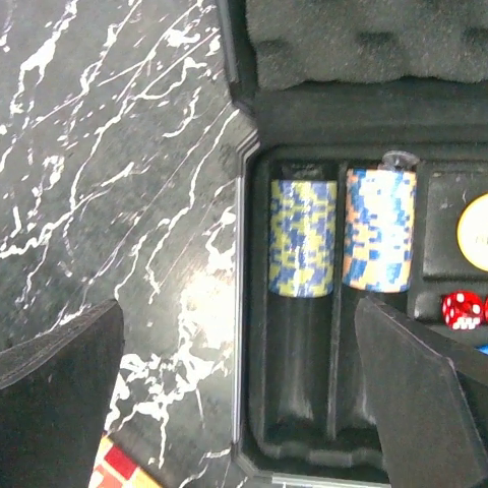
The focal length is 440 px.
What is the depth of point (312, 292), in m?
0.26
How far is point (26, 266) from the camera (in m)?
0.33
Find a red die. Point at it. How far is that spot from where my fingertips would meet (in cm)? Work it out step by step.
Where the fingertips would meet: at (241, 305), depth ≈ 14.9 cm
Red die: at (463, 305), depth ≈ 26.5 cm
Ahead = object depth − fingertip depth = 26.5 − 14.9 = 11.6 cm
Right of the fingertips ≈ 13.3 cm
Down from the fingertips ≈ 1.5 cm
Total distance = √(ahead² + right² + down²) = √(11.6² + 13.3² + 1.5²) = 17.7 cm
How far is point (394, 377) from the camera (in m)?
0.11
